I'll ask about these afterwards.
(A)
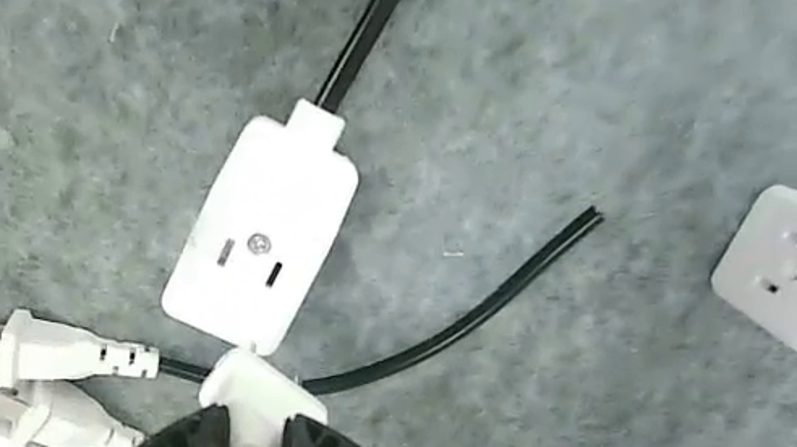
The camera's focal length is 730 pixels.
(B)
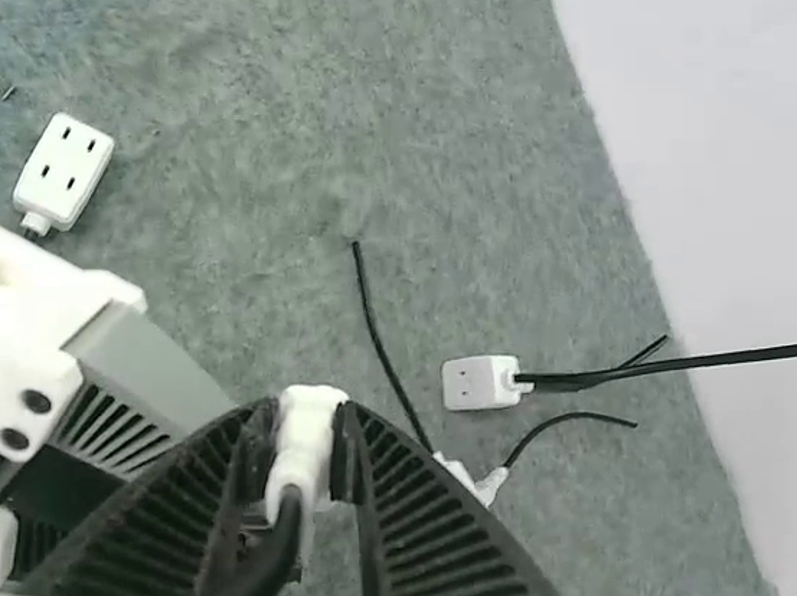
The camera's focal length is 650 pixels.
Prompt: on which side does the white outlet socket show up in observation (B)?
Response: Left

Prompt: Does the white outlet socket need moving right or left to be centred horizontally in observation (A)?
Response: Left

